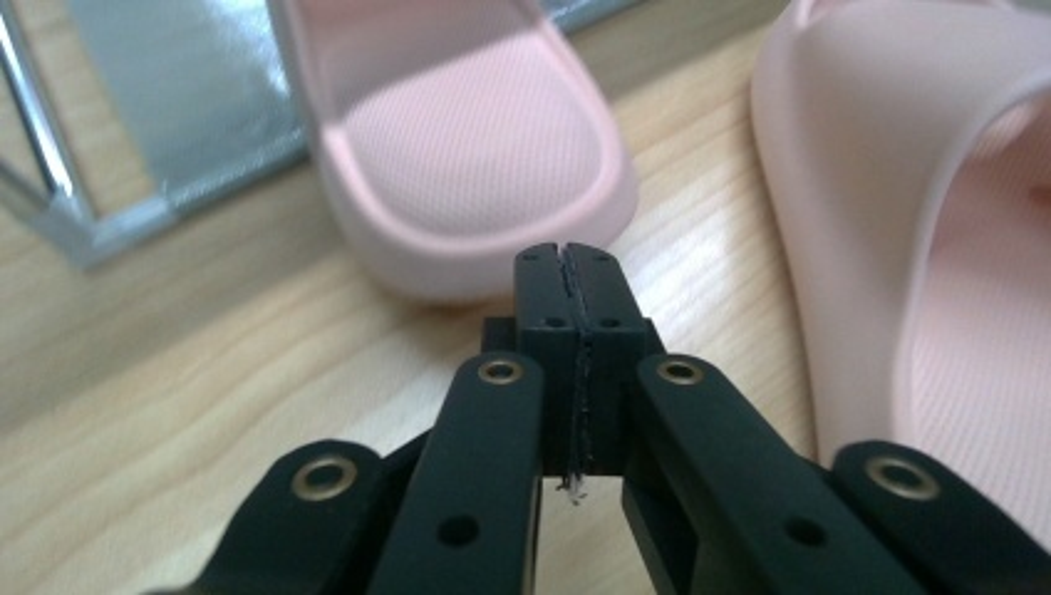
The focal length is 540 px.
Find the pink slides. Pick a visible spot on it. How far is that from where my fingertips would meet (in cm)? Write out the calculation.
Where the fingertips would meet: at (549, 274), depth ≈ 10.8 cm
Pink slides: at (474, 162), depth ≈ 14.6 cm
Ahead = object depth − fingertip depth = 14.6 − 10.8 = 3.8 cm
Right of the fingertips ≈ -1.9 cm
Down from the fingertips ≈ -3.2 cm
Total distance = √(ahead² + right² + down²) = √(3.8² + (-1.9)² + (-3.2)²) = 5.3 cm
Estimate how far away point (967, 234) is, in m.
0.167
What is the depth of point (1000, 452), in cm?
12.5
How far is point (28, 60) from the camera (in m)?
0.224
